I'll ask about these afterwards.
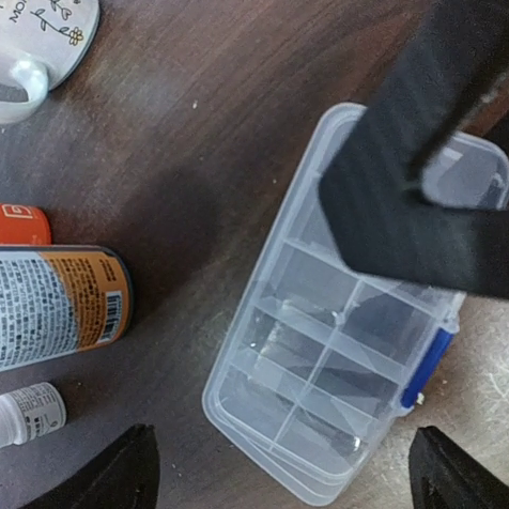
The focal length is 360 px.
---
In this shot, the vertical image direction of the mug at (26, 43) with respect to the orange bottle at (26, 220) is up.
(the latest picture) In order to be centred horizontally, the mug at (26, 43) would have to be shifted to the right.
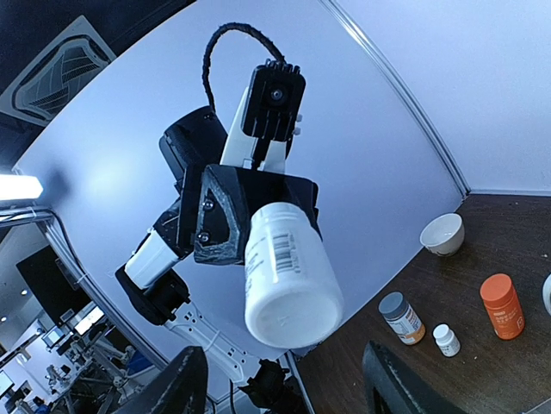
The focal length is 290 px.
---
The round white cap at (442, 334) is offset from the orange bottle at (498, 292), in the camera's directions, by 4cm to the left, 8cm down and 7cm forward.
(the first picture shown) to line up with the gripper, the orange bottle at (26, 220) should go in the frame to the right.
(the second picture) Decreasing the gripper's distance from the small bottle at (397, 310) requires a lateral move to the right.
